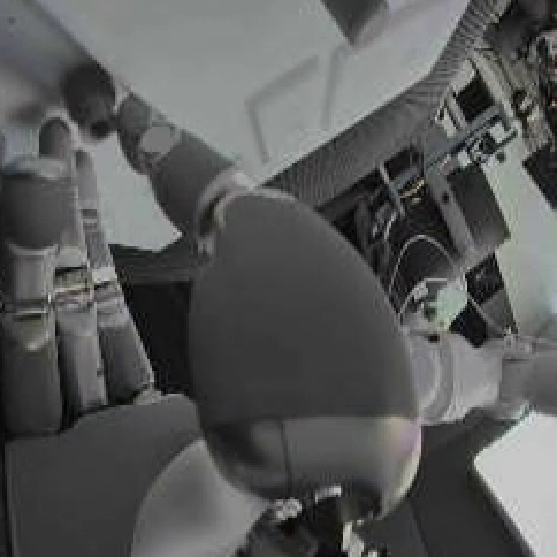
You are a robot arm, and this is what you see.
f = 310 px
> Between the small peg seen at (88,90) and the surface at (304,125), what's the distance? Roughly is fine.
199 mm
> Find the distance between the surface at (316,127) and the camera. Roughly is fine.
284 mm
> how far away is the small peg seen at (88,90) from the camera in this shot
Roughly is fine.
91 mm
